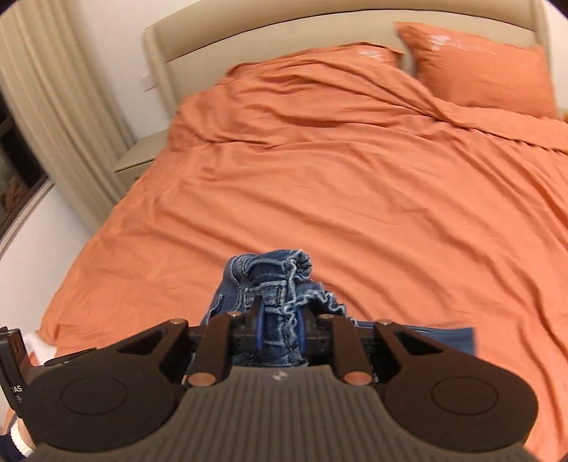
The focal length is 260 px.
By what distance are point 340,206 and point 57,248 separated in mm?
1516

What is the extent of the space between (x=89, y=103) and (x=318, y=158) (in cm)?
147.5

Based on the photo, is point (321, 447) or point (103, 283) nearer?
point (321, 447)

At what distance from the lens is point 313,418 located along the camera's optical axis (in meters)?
0.044

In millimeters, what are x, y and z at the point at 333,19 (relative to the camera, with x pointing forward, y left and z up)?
(788, -219, 896)

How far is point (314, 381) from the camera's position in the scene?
0.056 m

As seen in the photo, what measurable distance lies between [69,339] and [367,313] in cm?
66.2

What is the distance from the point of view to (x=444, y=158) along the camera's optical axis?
0.532 meters

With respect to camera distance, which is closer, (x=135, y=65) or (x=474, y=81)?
(x=474, y=81)

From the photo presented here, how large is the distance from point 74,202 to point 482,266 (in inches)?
66.01

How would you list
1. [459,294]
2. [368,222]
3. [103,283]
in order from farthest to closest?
[103,283]
[368,222]
[459,294]

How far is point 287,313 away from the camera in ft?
0.383

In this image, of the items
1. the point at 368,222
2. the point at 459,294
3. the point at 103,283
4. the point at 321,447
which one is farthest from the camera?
the point at 103,283

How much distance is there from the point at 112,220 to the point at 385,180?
0.820 metres

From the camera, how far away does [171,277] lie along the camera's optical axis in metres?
0.514

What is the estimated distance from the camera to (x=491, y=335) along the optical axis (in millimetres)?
280

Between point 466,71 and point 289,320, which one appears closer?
point 289,320

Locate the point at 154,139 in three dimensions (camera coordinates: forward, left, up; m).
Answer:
(1.447, 0.785, 0.628)

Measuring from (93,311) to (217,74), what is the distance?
108.8 cm

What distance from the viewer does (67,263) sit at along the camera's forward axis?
1.188m

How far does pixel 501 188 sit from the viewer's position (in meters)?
0.426

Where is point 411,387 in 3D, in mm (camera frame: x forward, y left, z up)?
(50, -31, -35)

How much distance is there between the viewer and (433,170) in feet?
1.694
